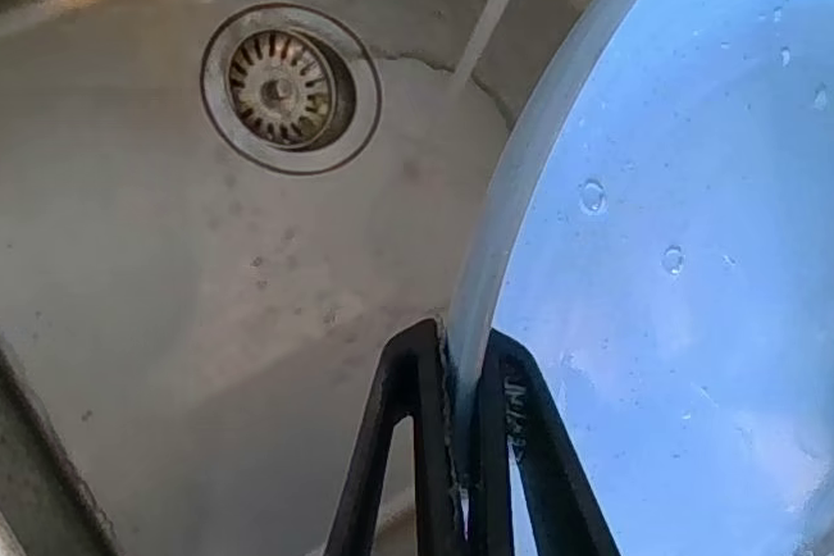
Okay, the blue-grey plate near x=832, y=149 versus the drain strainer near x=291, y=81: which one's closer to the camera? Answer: The blue-grey plate
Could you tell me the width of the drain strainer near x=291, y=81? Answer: 4.6 in
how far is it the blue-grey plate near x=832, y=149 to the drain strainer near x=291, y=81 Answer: 16.3 in
